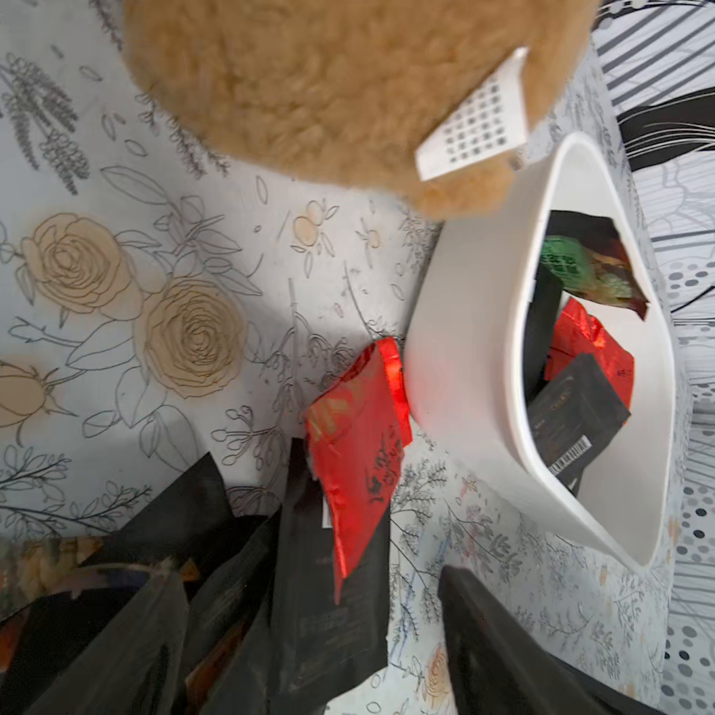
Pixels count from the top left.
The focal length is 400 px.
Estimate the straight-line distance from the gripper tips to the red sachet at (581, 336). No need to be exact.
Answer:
~24 cm.
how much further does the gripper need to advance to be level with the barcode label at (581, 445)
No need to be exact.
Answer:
~13 cm.
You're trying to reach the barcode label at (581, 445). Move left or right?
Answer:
Right.
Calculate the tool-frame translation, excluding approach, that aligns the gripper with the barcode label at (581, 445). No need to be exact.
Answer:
Right by 17 cm; down by 6 cm.
